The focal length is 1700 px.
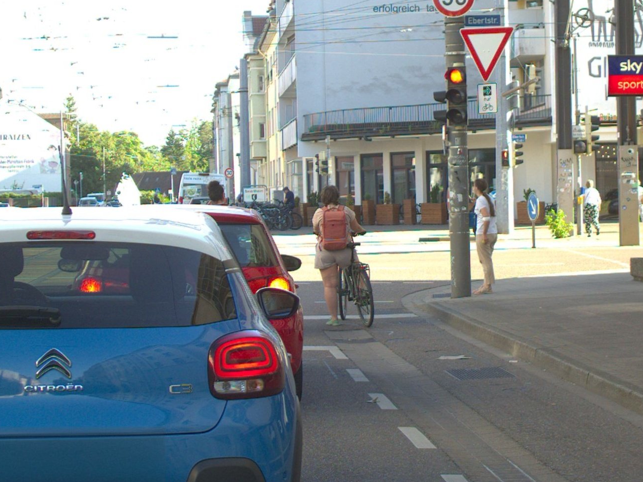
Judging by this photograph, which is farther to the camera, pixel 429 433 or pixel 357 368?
pixel 357 368

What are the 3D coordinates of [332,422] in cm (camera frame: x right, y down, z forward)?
(8, 124, 1172)

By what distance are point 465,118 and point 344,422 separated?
6321cm

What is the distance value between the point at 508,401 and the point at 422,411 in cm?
79

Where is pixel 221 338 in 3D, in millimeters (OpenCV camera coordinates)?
(-344, 333, 5805)

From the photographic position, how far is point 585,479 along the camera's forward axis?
9260 mm

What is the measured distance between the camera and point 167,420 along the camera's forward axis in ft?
18.4

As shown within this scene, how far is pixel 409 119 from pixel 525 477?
6502cm

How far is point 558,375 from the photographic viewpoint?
14.3 m

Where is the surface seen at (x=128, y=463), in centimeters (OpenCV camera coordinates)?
(-63, 72, 558)

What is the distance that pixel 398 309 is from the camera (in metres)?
22.9

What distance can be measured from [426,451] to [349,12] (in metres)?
64.4

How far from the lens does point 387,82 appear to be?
73925 mm

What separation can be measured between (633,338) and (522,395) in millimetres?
3236

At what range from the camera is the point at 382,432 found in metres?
11.1

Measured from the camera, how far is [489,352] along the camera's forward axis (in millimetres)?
16598

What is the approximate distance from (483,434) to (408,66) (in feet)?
208

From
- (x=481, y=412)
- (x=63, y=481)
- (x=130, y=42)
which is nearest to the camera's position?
(x=63, y=481)

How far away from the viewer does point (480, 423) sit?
38.6 ft

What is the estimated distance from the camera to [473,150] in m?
69.3

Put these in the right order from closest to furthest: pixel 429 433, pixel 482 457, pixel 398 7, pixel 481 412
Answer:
pixel 482 457 < pixel 429 433 < pixel 481 412 < pixel 398 7

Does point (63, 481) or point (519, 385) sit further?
point (519, 385)

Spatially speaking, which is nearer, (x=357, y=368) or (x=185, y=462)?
(x=185, y=462)
